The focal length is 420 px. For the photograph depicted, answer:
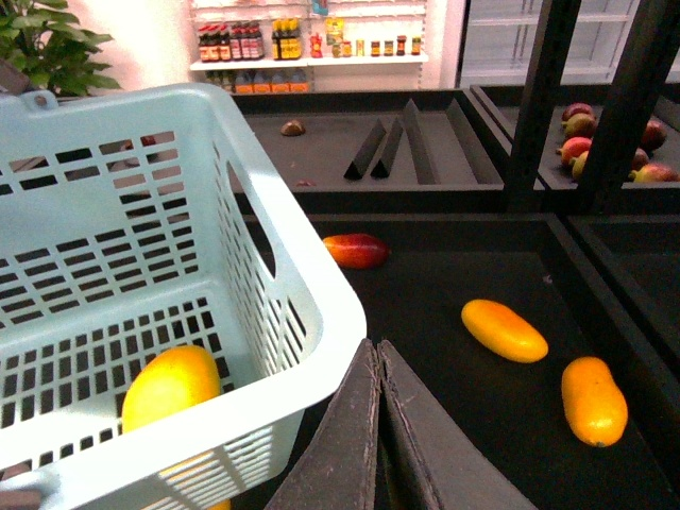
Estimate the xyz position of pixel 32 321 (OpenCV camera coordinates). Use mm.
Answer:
(-279, 55, 380)

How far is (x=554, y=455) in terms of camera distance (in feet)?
1.573

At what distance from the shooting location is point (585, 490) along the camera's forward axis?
44.8 centimetres

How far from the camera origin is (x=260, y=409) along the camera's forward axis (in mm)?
145

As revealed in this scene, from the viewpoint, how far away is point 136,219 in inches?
14.18

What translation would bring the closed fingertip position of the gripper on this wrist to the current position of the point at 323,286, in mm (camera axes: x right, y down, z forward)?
(-15, -11, 87)

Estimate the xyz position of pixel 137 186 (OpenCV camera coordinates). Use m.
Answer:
(-0.164, -0.060, 0.341)

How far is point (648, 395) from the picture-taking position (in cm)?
48.7

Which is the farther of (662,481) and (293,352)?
(662,481)

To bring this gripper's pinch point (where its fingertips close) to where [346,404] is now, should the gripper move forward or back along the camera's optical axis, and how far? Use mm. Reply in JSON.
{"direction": "back", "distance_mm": 25}

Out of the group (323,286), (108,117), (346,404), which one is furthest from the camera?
(108,117)

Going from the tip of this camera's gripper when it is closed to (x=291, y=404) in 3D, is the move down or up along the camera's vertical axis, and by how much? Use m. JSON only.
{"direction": "down", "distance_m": 0.028}

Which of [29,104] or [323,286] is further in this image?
[29,104]

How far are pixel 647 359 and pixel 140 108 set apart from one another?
1.954ft

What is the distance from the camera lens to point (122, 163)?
0.388m

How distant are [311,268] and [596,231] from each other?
74.2 cm

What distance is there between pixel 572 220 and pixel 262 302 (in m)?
0.677

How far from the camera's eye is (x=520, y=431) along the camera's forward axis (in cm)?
50.3

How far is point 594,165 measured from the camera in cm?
75.8

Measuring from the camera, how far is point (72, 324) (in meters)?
0.396

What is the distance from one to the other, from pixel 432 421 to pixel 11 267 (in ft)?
1.272

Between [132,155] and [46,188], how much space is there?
0.068 metres

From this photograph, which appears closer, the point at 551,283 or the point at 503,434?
the point at 503,434

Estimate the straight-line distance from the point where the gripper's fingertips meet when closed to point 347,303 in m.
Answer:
0.081

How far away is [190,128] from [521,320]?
0.492m

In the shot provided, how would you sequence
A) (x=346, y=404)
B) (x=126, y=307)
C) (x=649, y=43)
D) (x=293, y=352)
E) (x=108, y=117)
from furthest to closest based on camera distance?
(x=649, y=43) > (x=126, y=307) > (x=108, y=117) > (x=293, y=352) > (x=346, y=404)

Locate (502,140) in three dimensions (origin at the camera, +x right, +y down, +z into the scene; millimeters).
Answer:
(396, -293, 1031)
